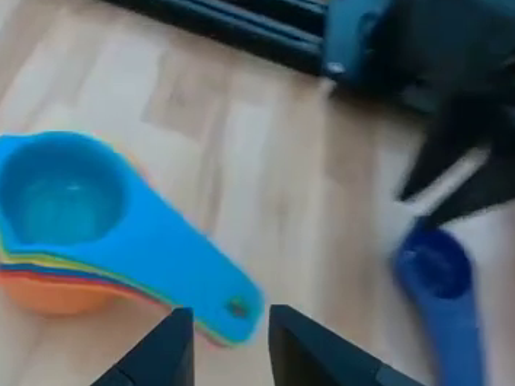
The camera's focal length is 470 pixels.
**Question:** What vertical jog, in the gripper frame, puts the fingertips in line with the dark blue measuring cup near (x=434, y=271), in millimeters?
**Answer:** Move 64 mm down.

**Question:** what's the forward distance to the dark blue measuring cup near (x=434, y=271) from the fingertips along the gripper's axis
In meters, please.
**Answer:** 0.183 m forward.

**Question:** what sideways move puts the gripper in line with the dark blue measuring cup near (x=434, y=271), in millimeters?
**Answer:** Estimate: 149 mm right.

